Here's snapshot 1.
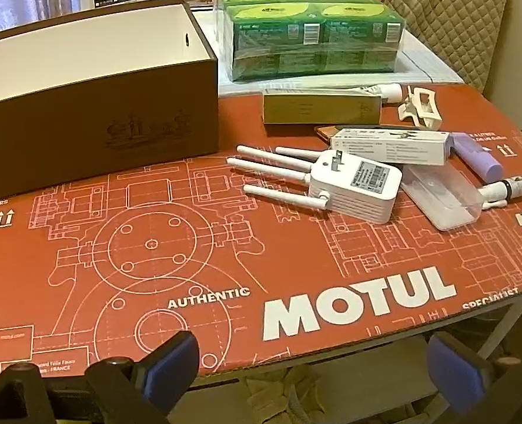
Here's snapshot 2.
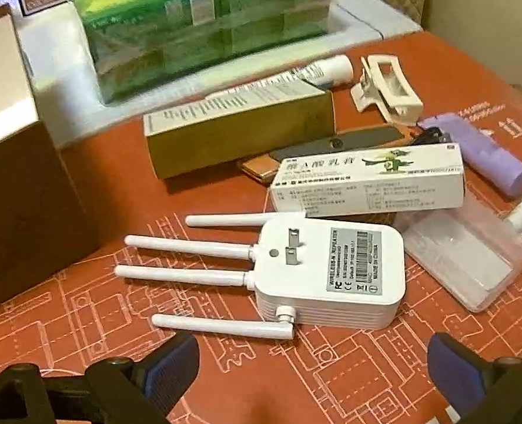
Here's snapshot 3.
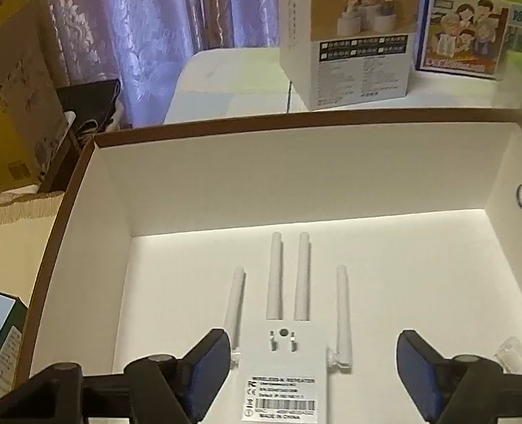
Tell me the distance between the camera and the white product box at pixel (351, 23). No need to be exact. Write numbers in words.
four hundred thirty-nine millimetres
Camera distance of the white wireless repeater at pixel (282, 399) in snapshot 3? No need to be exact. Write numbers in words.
two hundred fifty-two millimetres
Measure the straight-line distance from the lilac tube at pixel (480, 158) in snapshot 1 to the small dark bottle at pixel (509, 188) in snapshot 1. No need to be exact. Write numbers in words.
fifty-four millimetres
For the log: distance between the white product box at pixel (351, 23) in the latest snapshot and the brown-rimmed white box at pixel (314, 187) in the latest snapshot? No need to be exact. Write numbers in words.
two hundred eight millimetres
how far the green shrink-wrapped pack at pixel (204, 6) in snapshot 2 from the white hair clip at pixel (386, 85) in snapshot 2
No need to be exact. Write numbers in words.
one hundred eighty-seven millimetres
